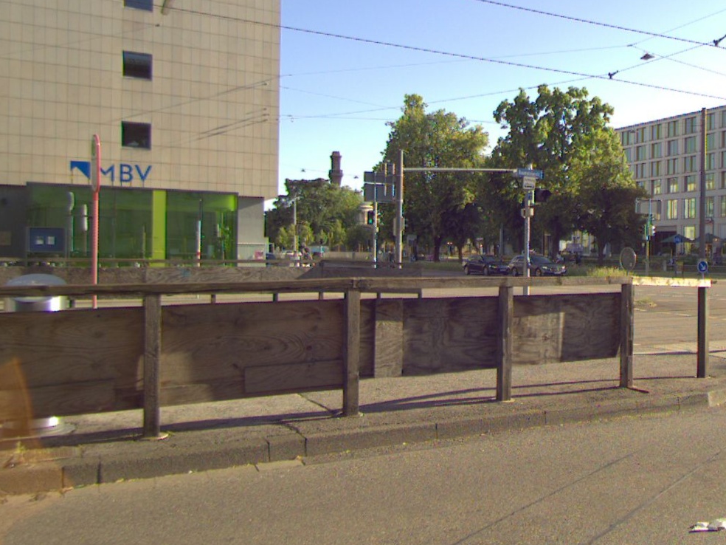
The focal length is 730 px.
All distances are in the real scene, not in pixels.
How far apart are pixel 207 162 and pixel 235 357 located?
34965 millimetres

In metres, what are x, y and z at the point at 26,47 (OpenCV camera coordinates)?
(-15.12, -9.97, 36.62)

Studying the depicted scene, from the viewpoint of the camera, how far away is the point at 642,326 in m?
12.7

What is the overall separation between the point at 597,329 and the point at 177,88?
1390 inches

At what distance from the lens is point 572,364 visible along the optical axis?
26.7 ft

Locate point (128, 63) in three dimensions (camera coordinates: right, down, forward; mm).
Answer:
(-12629, -11136, 42863)

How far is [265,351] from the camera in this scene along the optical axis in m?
5.76

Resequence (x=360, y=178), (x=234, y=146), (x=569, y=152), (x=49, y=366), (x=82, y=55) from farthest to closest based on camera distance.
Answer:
(x=569, y=152) → (x=234, y=146) → (x=82, y=55) → (x=360, y=178) → (x=49, y=366)

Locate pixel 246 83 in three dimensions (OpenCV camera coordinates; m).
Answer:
(-5.95, -9.58, 39.91)

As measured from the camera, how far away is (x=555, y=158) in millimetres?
60811

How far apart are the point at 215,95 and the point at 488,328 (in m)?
35.3

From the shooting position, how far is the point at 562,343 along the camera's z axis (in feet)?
22.0

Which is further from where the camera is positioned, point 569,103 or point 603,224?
point 569,103

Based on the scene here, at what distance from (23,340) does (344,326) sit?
2108mm

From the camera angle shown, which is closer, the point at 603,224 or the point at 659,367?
the point at 659,367

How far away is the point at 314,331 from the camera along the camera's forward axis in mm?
5835

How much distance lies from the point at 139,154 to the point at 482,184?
3908 cm

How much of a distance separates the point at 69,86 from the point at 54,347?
115 ft

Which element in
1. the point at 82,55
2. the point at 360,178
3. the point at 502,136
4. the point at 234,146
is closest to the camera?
the point at 360,178

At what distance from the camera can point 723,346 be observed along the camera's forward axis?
9579 millimetres

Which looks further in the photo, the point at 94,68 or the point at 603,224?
the point at 603,224

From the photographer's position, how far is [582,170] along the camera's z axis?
56.5 meters

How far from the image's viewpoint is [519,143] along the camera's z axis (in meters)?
65.4
